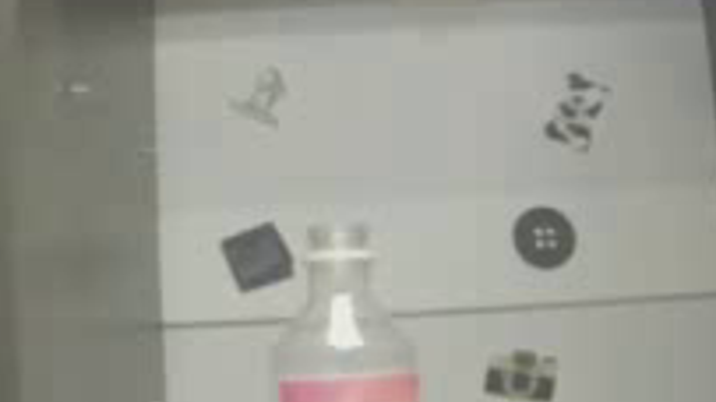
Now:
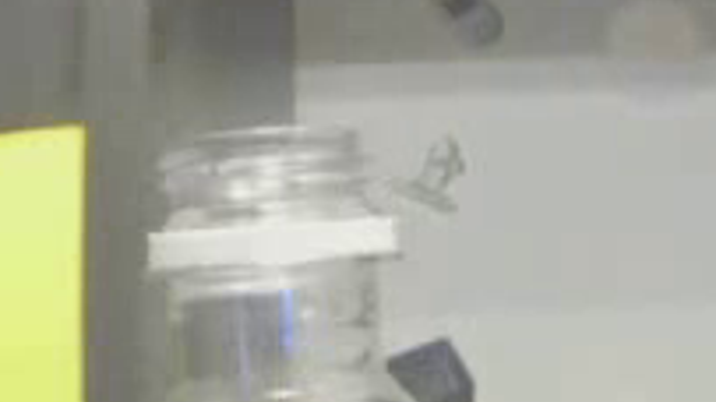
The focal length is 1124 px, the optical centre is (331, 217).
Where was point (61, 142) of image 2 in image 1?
out of view
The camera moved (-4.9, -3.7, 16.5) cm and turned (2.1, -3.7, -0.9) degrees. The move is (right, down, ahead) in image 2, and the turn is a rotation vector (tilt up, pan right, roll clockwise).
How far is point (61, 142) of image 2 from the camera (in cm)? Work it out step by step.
Same point in image 1: out of view, so can't triangulate
Depth by eye ≈ 76.6 cm
